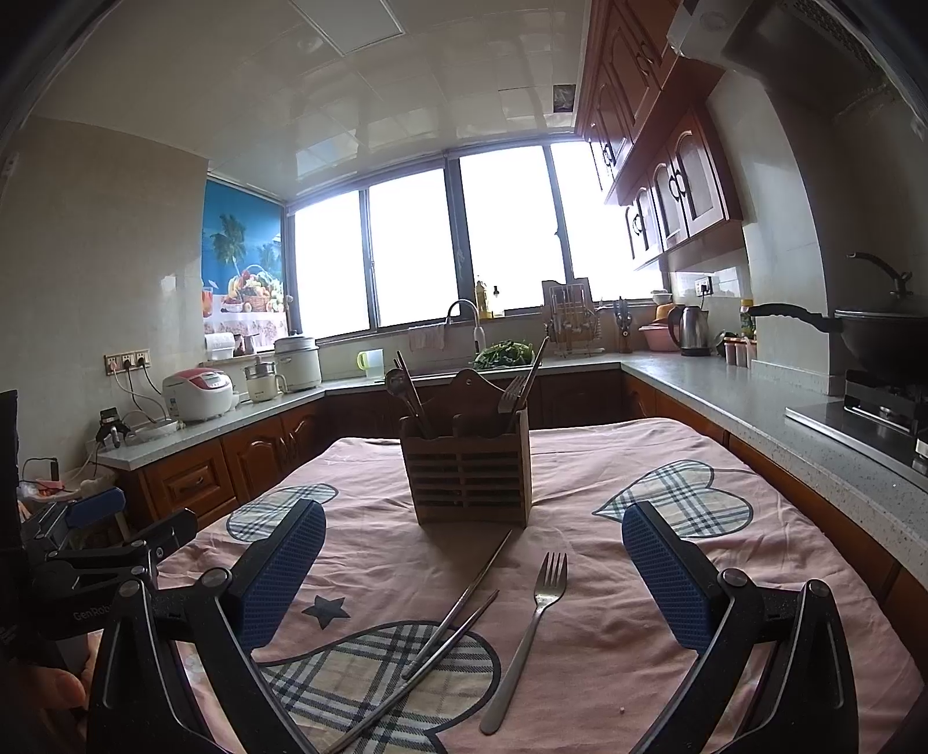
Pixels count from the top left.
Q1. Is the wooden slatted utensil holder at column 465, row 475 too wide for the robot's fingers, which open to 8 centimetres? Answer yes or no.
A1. Yes

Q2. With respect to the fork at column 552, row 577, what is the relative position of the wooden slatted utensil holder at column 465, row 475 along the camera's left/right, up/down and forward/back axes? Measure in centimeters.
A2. 8.1 centimetres to the left, then 7.6 centimetres up, then 11.3 centimetres forward

